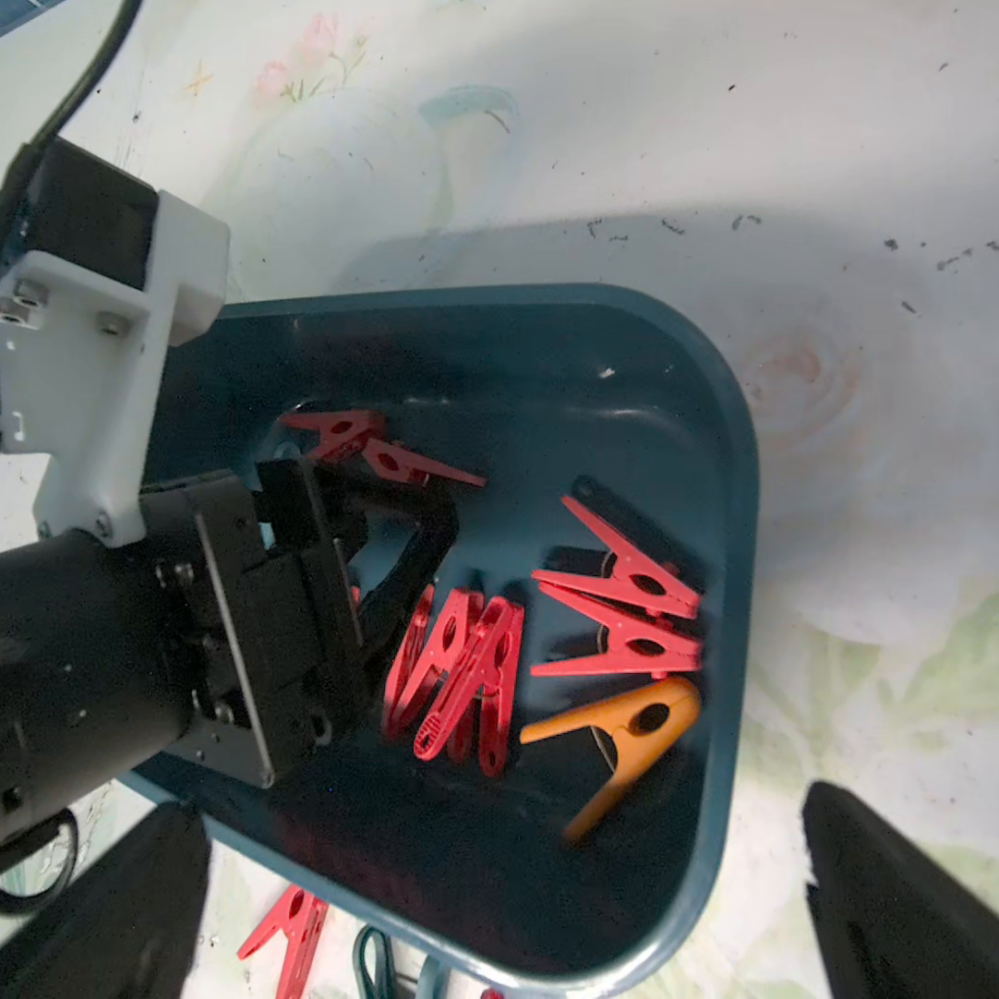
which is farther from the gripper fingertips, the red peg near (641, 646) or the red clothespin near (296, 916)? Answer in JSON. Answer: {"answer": "red clothespin"}
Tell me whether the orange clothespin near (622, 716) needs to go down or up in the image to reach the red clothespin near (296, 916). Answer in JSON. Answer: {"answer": "down"}
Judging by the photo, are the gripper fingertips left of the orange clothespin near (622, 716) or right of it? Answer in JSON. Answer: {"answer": "left"}
